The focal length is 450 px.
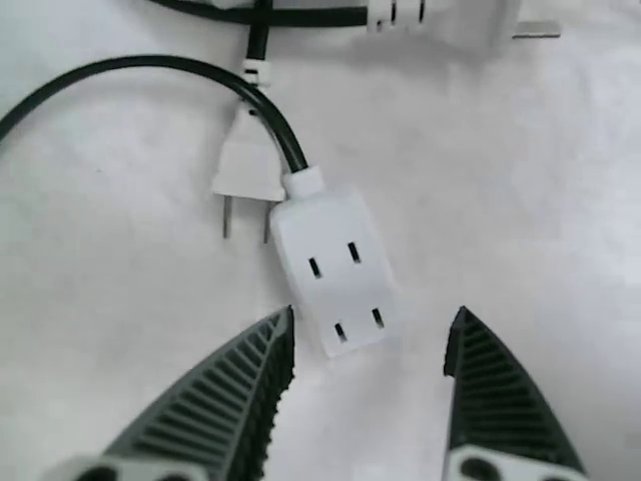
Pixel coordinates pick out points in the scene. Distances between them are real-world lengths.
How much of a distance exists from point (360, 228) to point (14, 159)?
11.2 centimetres

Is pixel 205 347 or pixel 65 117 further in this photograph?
pixel 205 347

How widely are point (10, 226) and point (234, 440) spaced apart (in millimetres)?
119

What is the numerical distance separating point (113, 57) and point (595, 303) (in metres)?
0.173

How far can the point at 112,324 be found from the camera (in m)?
0.160

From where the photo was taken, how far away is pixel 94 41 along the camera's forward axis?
134mm

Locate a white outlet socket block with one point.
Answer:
(337, 273)

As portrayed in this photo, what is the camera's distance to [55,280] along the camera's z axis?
0.156m

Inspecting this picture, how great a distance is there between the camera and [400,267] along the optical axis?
0.498 feet

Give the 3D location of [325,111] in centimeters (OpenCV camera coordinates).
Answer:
(0.1, -3.9, 13.8)

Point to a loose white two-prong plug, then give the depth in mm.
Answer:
(246,172), 143 mm

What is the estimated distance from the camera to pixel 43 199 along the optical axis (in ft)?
0.486

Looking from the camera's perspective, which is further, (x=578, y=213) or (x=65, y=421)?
(x=65, y=421)

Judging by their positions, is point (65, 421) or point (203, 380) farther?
point (65, 421)

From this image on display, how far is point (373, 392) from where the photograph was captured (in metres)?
0.166

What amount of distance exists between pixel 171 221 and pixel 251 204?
0.027m

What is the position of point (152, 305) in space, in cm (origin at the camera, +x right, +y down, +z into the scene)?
(-5.9, 2.2, 15.8)

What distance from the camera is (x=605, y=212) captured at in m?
0.145

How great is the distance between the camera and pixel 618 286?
152 millimetres
